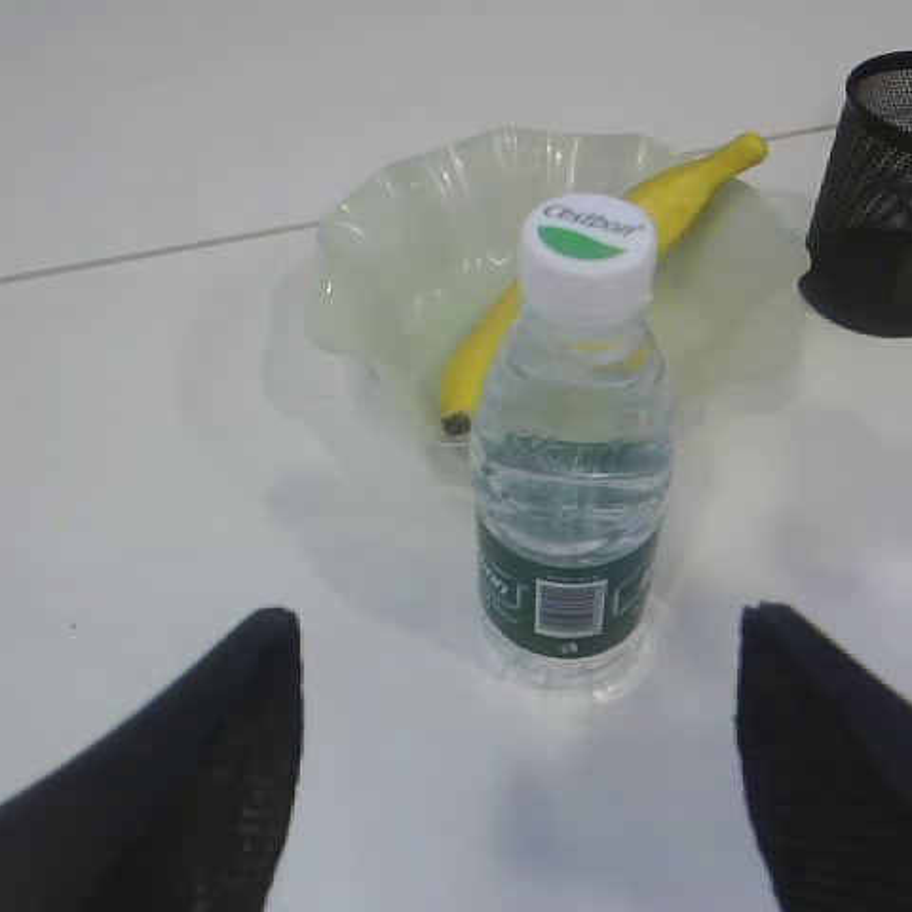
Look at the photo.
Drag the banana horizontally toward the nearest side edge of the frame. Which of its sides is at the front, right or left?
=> right
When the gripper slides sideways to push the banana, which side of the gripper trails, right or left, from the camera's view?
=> left
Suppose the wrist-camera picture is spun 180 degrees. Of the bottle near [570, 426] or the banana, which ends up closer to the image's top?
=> the bottle
